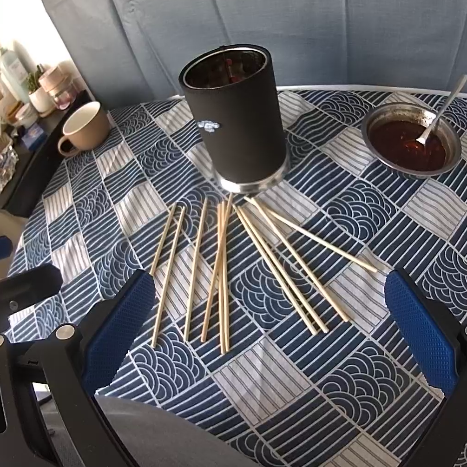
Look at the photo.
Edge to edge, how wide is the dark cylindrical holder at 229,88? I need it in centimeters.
9.5 cm
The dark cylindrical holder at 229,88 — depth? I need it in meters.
0.265 m
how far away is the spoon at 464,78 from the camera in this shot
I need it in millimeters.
349 mm
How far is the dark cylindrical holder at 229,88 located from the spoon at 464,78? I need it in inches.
14.6 in
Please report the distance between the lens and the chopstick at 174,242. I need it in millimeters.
347 mm
